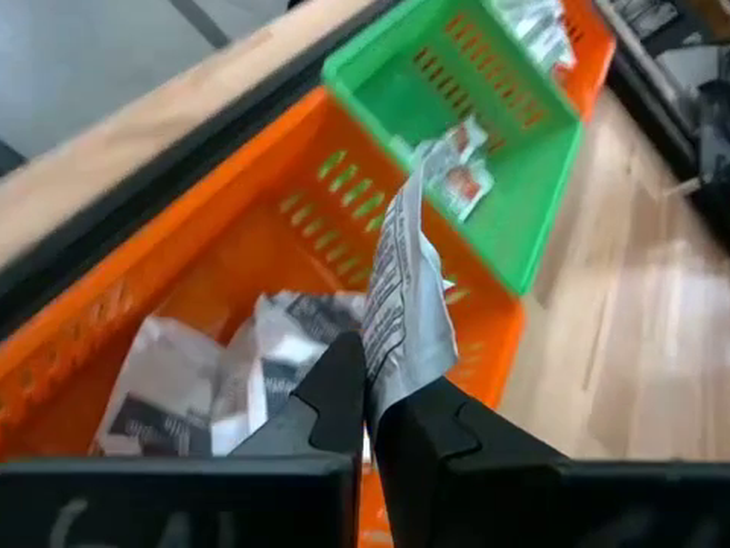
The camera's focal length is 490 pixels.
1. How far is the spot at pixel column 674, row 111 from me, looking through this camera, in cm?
Approx. 56.0 centimetres.
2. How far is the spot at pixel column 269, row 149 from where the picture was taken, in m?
Approx. 0.145 metres.
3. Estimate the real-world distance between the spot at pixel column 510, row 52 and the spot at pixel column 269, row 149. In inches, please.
Approx. 7.3 inches.
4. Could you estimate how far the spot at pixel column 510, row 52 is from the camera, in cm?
Approx. 27.2 centimetres.
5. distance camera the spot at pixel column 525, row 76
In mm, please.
Approx. 277 millimetres.
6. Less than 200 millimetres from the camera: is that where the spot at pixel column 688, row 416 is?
No.
